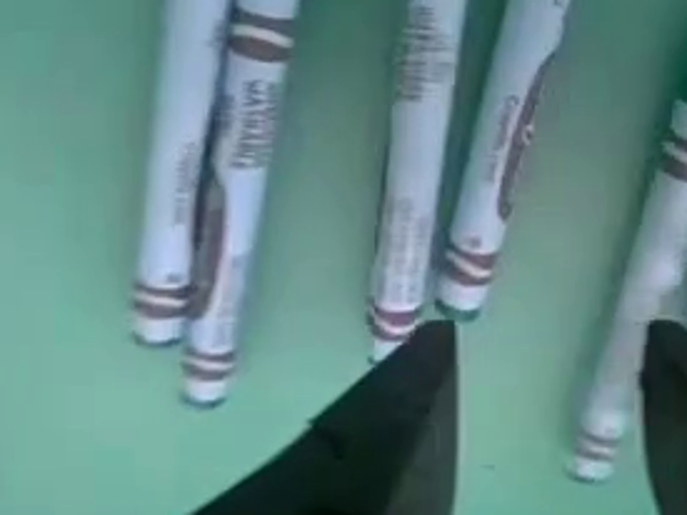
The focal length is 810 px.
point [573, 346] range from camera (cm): 14.1
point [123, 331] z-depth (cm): 15.4
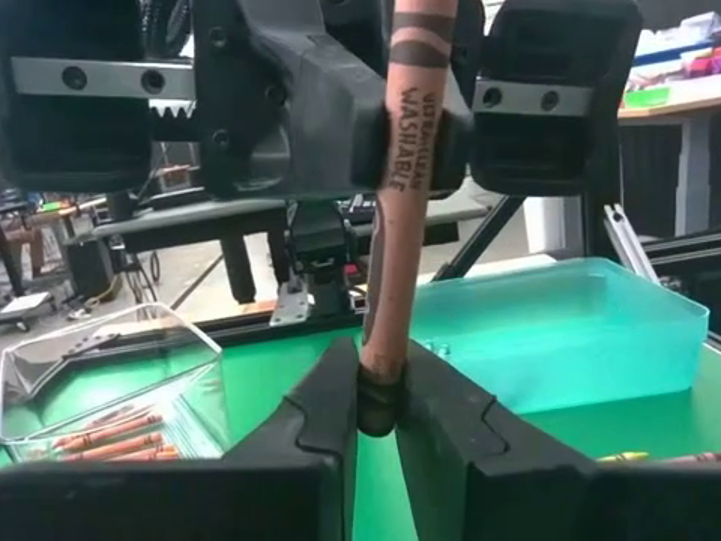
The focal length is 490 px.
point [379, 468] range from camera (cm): 36.9
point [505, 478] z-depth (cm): 5.0
